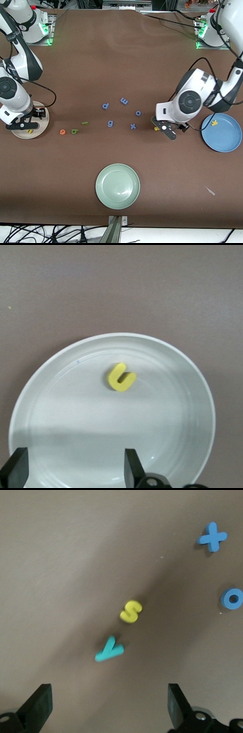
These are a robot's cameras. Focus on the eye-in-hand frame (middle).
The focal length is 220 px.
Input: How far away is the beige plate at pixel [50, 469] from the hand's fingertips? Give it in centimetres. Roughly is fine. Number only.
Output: 8
